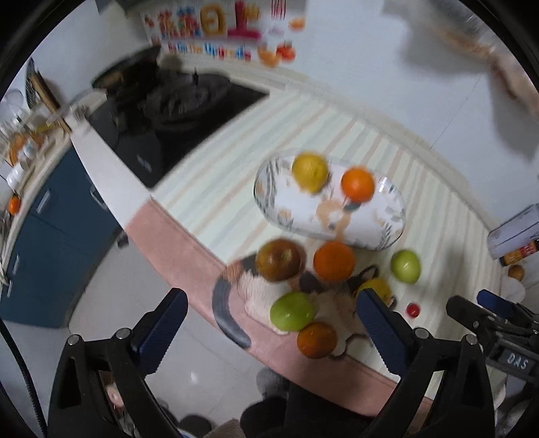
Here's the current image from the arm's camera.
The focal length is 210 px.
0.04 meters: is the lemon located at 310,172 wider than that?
Yes

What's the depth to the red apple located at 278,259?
Approximately 26.7 centimeters.

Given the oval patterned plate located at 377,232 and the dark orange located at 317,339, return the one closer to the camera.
The dark orange, I think.

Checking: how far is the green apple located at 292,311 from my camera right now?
It's 25.0 centimeters away.

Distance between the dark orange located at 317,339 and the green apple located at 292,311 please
Close to 5.1 centimeters.

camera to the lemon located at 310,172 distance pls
Roughly 31.2 centimeters.

